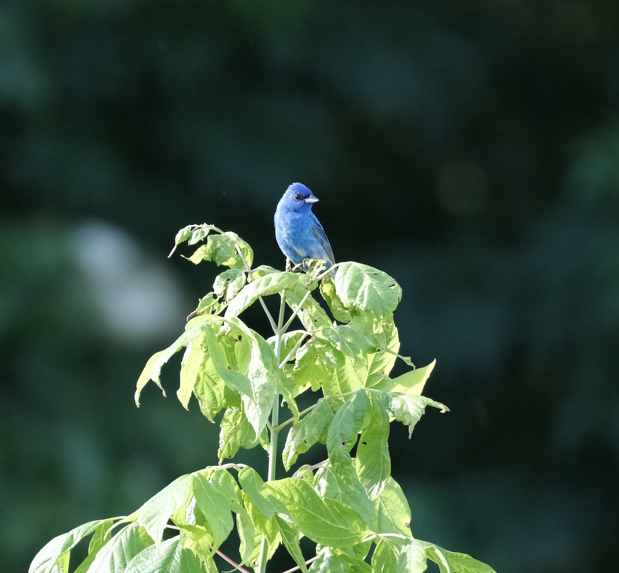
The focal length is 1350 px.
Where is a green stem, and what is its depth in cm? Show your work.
Pixel: (259, 297)
Edge pixels: (235, 244), (276, 331)
Size in the image = √((276 − 235)² + (331 − 244)²) = 96 px
Physical size ≈ 11.5 cm
Depth = focal length × physical size ÷ size in the image = 1350 × 11.5 ÷ 96 = 161.7 cm
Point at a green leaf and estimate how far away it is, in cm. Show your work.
Pixel: (318, 513)
Edge pixels: (265, 484), (361, 539)
Size in the image = √((361 − 265)² + (539 − 484)²) = 111 px
Physical size ≈ 12.5 cm
Depth = focal length × physical size ÷ size in the image = 1350 × 12.5 ÷ 111 = 152.0 cm
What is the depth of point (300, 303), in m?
1.57
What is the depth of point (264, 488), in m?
1.51
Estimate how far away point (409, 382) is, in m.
1.65
